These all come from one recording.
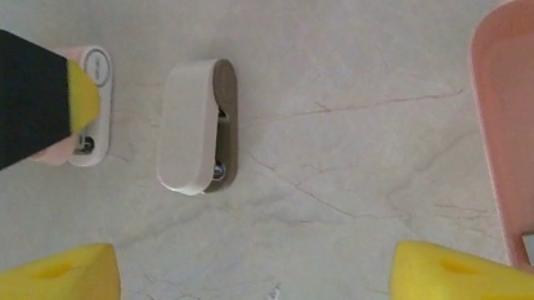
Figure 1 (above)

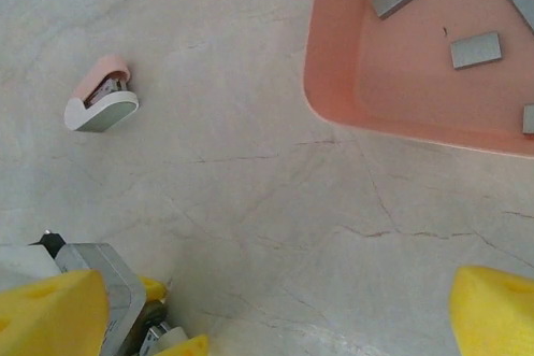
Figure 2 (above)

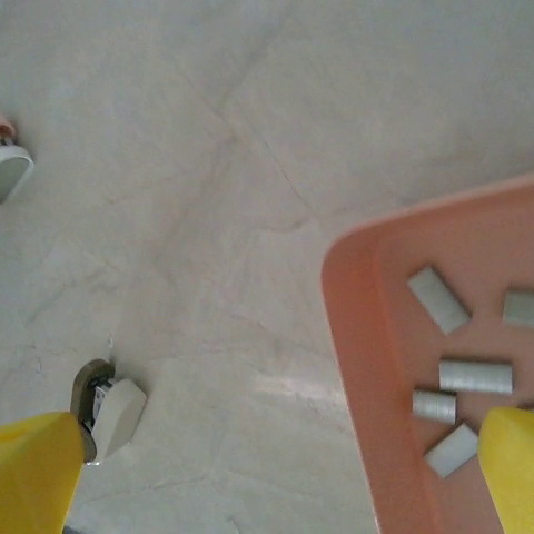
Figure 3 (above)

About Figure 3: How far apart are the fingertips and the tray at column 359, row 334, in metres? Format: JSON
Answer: {"result_m": 0.090}
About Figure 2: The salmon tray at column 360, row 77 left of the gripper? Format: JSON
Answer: {"result": false}
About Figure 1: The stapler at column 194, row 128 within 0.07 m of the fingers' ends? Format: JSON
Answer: {"result": false}
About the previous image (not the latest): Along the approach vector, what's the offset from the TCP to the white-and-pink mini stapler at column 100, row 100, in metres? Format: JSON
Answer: {"result_m": 0.218}
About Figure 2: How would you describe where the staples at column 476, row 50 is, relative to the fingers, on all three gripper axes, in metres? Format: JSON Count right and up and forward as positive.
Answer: {"right_m": 0.090, "up_m": 0.023, "forward_m": 0.116}
